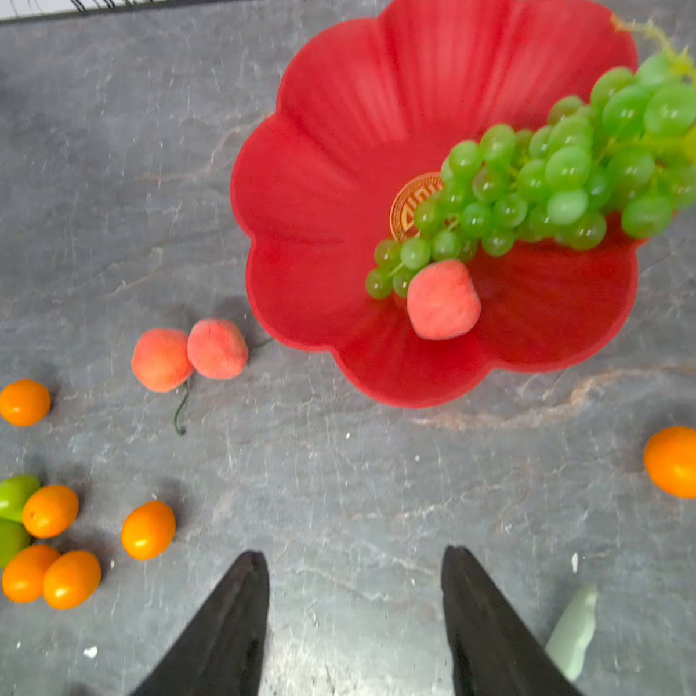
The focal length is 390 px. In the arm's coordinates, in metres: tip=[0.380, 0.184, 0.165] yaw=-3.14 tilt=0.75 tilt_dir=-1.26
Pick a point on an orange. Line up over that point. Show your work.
Orange: pixel (684, 455)
Spot straight below the gripper: (417, 496)
Offset right in the image ≈ 0.132 m
Offset up in the image ≈ 0.023 m
Image right, in the arm's axes = (cos(yaw), sin(yaw)) = (cos(-3.14), sin(-3.14)) = (-1.000, -0.002)
Image up, in the arm's axes = (-sin(yaw), cos(yaw)) = (0.002, -1.000)
Move = offset right * image right + offset up * image up = 0.132 * (-1.000, -0.002) + 0.023 * (0.002, -1.000) = (-0.132, -0.023) m
New position = tip + move = (0.380, 0.184) + (-0.132, -0.023) = (0.248, 0.161) m
Length of the move = sqrt((-0.132)^2 + (-0.023)^2) = 0.134 m
Lined up already (within 0.02 m)? 0.134 >= 0.02, so no
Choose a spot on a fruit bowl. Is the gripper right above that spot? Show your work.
Fruit bowl: pixel (401, 83)
Spot straight below the gripper: (417, 496)
Offset right in the image ≈ 0.002 m
Offset up in the image ≈ 0.264 m
Image right, in the arm's axes = (cos(yaw), sin(yaw)) = (cos(-3.14), sin(-3.14)) = (-1.000, -0.002)
Image up, in the arm's axes = (-sin(yaw), cos(yaw)) = (0.002, -1.000)
Move = offset right * image right + offset up * image up = 0.002 * (-1.000, -0.002) + 0.264 * (0.002, -1.000) = (-0.001, -0.264) m
New position = tip + move = (0.380, 0.184) + (-0.001, -0.264) = (0.379, -0.080) m
Length of the move = sqrt((-0.001)^2 + (-0.264)^2) = 0.264 m
Lined up (within 0.02 m)? 0.264 >= 0.02, so no
